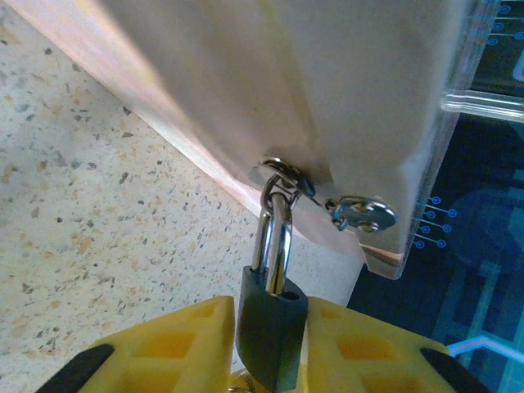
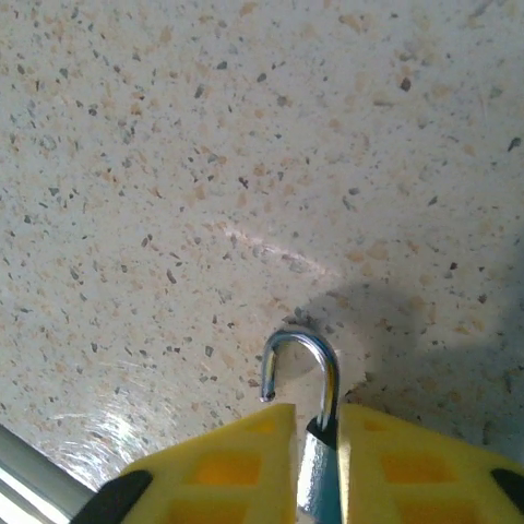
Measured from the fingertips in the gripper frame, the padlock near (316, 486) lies 0 mm to the left, 19 mm down and 1 mm back.
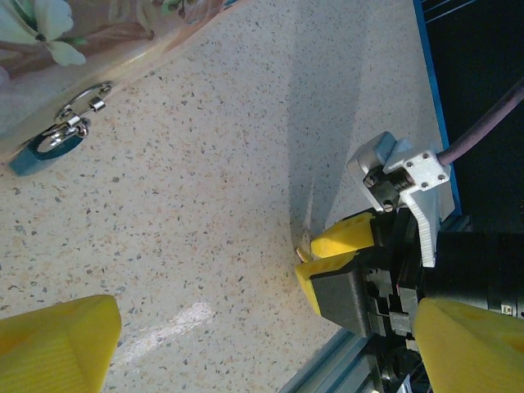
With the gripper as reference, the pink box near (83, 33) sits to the left.
